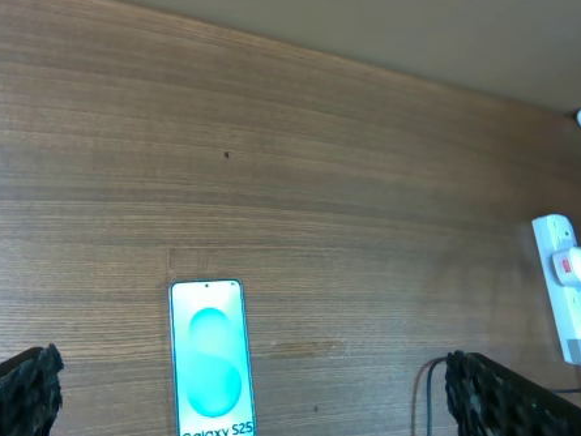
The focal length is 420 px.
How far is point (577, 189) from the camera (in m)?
0.686
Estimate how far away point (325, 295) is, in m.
0.451
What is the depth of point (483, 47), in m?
0.576
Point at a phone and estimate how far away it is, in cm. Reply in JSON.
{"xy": [209, 329], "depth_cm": 38.6}
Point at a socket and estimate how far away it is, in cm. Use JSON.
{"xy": [577, 325], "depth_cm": 55.1}
